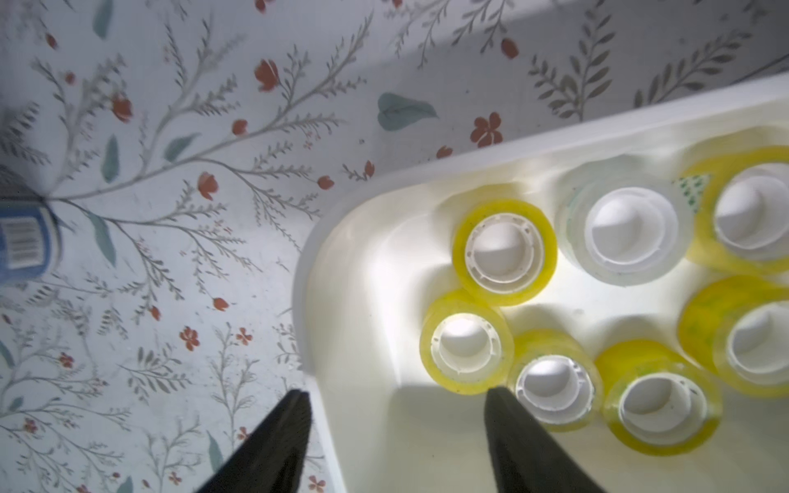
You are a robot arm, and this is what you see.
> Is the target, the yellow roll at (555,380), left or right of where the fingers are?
right
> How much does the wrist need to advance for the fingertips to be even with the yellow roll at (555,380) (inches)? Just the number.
1.8
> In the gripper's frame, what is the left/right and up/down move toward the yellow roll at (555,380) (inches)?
3.6 to the right / 1.8 down
